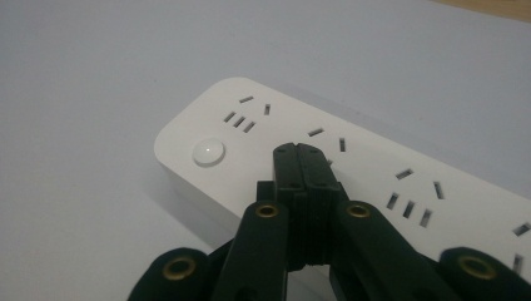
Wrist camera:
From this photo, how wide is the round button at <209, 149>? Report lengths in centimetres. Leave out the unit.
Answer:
1.5
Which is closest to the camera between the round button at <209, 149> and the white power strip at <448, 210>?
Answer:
white power strip
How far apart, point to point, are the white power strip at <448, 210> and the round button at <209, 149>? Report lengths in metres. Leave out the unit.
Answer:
0.102
